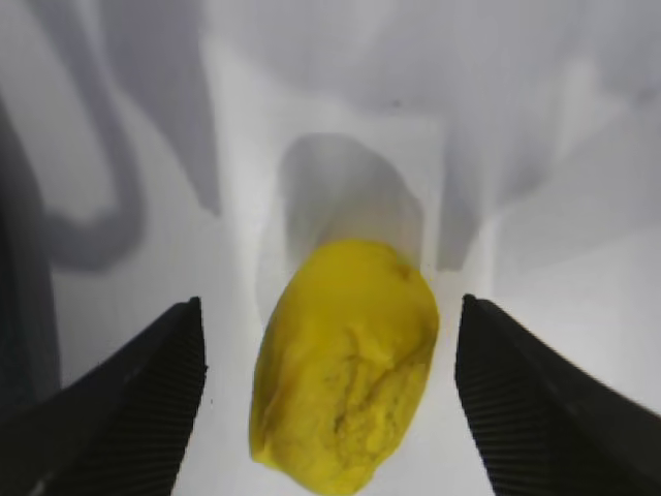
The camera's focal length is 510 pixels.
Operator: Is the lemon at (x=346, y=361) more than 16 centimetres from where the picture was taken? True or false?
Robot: False
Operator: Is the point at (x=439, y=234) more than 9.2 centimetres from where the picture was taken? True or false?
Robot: True
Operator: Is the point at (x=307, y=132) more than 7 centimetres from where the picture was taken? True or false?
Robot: True
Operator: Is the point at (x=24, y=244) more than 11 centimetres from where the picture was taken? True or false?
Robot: True
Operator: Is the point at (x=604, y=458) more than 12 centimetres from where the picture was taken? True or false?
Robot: False
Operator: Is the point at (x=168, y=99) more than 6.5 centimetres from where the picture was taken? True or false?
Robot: True
